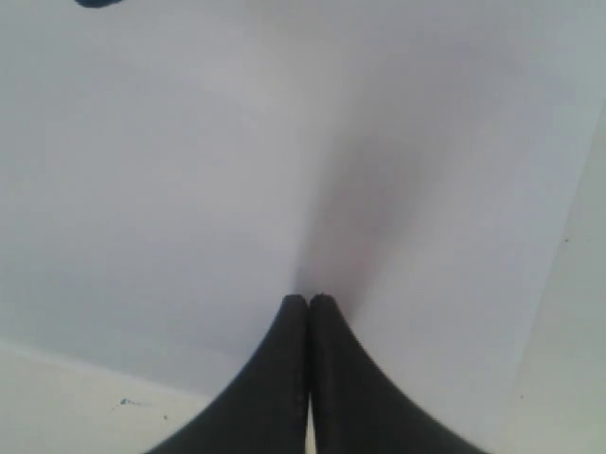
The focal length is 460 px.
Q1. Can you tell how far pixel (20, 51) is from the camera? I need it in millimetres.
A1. 125

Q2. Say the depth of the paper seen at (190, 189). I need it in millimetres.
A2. 128

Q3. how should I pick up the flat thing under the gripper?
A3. Pinch it gently by an edge.

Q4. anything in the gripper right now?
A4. No object is visible between the dark fingertips, which look closed together.

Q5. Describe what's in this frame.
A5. A dark gripper points at a flat, pale, sheet-like item on a light beige surface, with part of a dark object at the top left edge.

